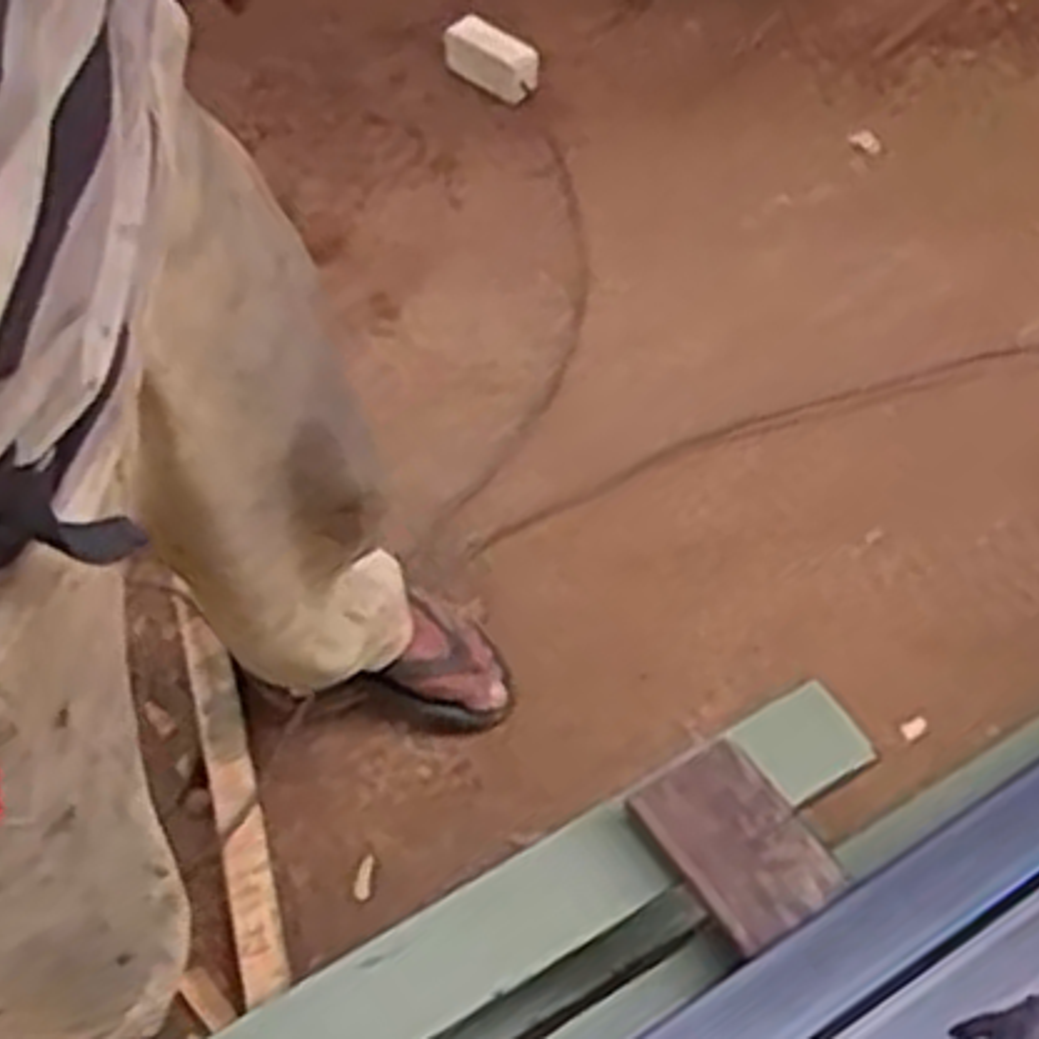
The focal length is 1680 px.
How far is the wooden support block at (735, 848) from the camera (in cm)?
113.2
